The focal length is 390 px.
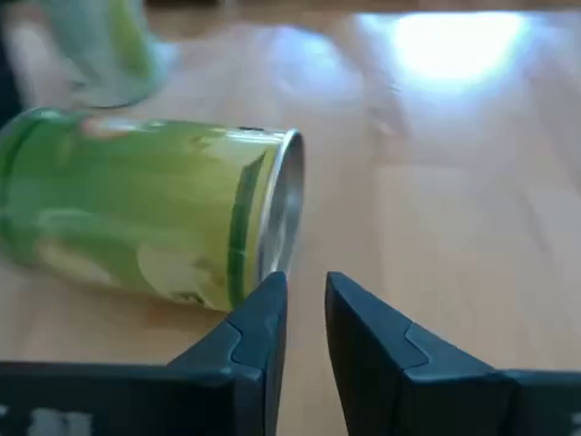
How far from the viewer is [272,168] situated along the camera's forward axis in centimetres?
11.7

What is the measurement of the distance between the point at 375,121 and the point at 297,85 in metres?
0.063

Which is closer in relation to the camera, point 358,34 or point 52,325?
point 52,325

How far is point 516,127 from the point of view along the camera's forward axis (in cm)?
22.3

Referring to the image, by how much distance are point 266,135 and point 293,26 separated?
231 mm

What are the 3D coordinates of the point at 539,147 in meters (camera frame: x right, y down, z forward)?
(0.130, -0.037, 0.212)

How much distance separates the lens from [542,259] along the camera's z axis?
170mm

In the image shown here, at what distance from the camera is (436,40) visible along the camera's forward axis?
28.9 centimetres

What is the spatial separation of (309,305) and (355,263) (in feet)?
0.094

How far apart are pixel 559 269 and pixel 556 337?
0.032 metres

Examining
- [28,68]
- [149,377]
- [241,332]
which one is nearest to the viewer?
[149,377]

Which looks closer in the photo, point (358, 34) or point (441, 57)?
point (441, 57)

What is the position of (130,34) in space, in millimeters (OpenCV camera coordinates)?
(-92, -106, 220)

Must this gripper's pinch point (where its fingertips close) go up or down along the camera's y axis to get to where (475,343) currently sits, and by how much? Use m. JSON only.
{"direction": "down", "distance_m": 0.026}

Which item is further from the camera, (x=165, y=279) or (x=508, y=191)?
(x=508, y=191)

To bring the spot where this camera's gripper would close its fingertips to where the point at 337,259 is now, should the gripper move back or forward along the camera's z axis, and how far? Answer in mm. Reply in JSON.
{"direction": "forward", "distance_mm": 64}

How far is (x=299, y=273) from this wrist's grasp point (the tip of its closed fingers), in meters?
0.060

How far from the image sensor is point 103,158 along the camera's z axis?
0.118m

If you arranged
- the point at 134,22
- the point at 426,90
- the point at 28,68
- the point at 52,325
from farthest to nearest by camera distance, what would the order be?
the point at 28,68, the point at 426,90, the point at 134,22, the point at 52,325

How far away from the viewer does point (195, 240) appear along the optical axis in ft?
0.373

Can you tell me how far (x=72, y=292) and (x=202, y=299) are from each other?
0.268ft

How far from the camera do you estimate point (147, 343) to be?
0.152 m

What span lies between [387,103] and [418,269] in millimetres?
119

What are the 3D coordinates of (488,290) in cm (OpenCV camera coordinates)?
(7.9, 2.9, 16.2)

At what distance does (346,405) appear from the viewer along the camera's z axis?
0.282ft

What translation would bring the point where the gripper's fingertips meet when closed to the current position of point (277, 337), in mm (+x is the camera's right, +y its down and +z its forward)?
(-6, 2, -38)

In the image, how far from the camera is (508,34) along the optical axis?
11.32 inches
